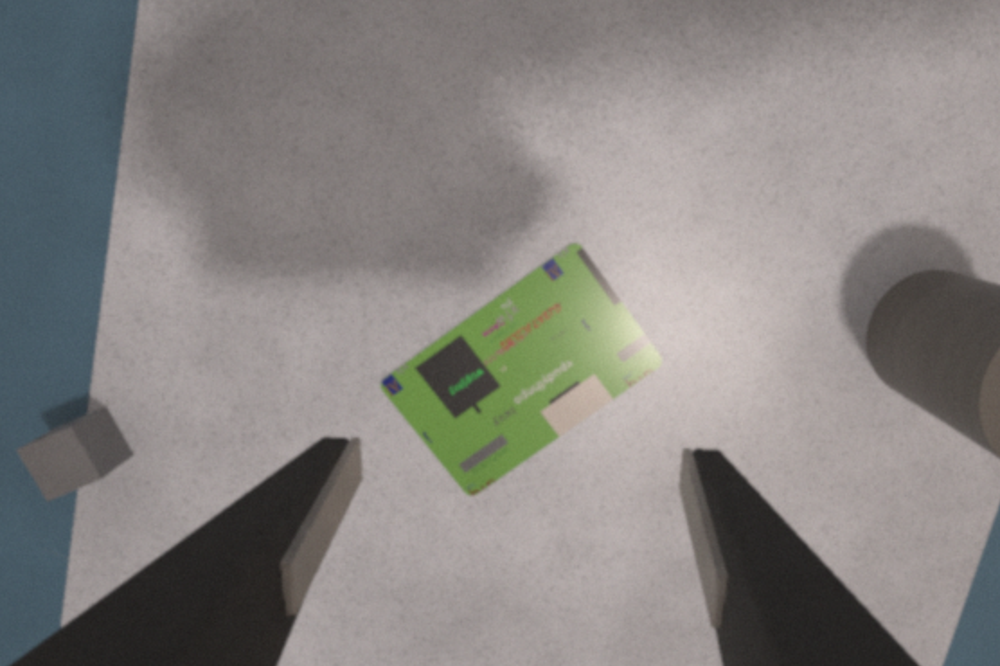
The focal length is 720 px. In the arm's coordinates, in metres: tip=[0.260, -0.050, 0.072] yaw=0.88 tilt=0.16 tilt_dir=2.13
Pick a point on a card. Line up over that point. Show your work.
Card: at (522, 369)
Where the gripper would land: (528, 305)
Offset right in the image ≈ -0.002 m
Offset up in the image ≈ -0.023 m
Image right, in the arm's axes = (cos(yaw), sin(yaw)) = (cos(0.88), sin(0.88)) = (0.637, 0.771)
Image up, in the arm's axes = (-sin(yaw), cos(yaw)) = (-0.771, 0.637)
Move = offset right * image right + offset up * image up = -0.002 * (0.637, 0.771) + (-0.023) * (-0.771, 0.637) = (0.016, -0.016) m
Goal = tip + move = (0.260, -0.050) + (0.016, -0.016) = (0.276, -0.066) m
Distance to move = sqrt(0.016^2 + (-0.016)^2) = 0.023 m
Lined up before the move (within 0.02 m)? 0.023 >= 0.02, so no
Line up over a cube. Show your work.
Cube: at (76, 454)
Where the gripper would land: (528, 305)
Offset right in the image ≈ -0.144 m
Offset up in the image ≈ -0.048 m
Image right, in the arm's axes = (cos(yaw), sin(yaw)) = (cos(0.88), sin(0.88)) = (0.637, 0.771)
Image up, in the arm's axes = (-sin(yaw), cos(yaw)) = (-0.771, 0.637)
Move = offset right * image right + offset up * image up = -0.144 * (0.637, 0.771) + (-0.048) * (-0.771, 0.637) = (-0.055, -0.142) m
Goal = tip + move = (0.260, -0.050) + (-0.055, -0.142) = (0.205, -0.192) m
Distance to move = sqrt((-0.055)^2 + (-0.142)^2) = 0.152 m
Lined up before the move (within 0.02 m)? 0.152 >= 0.02, so no
